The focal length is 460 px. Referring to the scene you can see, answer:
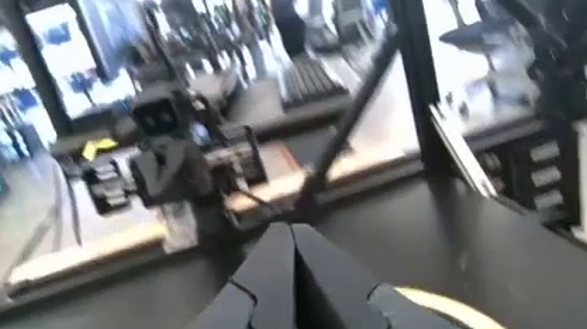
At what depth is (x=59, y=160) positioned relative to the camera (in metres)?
1.049

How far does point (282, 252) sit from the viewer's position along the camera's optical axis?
8.7cm

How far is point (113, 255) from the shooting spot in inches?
27.37

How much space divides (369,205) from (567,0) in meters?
0.404

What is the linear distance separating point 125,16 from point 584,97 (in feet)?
3.456

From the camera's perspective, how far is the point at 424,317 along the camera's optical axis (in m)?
0.065

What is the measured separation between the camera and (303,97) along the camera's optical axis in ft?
3.421

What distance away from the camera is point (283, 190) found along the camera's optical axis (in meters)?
0.754

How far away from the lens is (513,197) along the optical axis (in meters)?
0.774

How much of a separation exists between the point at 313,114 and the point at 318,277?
91.0cm

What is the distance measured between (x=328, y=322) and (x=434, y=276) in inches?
17.79

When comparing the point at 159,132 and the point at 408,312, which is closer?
the point at 408,312

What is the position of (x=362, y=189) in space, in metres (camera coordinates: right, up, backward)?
(0.102, -0.037, -0.701)

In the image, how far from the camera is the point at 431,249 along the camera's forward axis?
0.537 meters

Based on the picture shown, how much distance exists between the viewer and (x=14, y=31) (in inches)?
39.07

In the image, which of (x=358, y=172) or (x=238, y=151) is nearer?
(x=238, y=151)

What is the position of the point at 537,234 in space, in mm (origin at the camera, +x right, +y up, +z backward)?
(261, -75, -514)

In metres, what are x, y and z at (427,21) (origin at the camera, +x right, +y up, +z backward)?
(0.185, 0.200, -0.658)

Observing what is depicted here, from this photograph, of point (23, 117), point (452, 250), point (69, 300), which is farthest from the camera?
point (23, 117)

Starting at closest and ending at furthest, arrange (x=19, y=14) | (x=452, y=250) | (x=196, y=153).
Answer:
(x=196, y=153) → (x=452, y=250) → (x=19, y=14)

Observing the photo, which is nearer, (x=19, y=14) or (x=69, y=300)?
(x=69, y=300)

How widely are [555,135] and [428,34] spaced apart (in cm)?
27.3

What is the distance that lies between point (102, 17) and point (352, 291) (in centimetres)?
109.8
